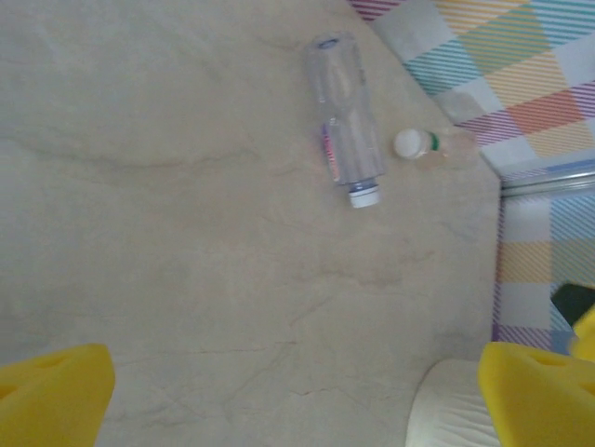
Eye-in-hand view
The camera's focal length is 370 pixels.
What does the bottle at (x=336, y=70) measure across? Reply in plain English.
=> Best guess: 5.3 centimetres.
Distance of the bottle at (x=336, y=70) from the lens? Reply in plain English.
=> Roughly 38.1 centimetres from the viewpoint.
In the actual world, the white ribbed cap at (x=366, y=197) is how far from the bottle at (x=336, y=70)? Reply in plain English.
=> 13.7 centimetres or so.
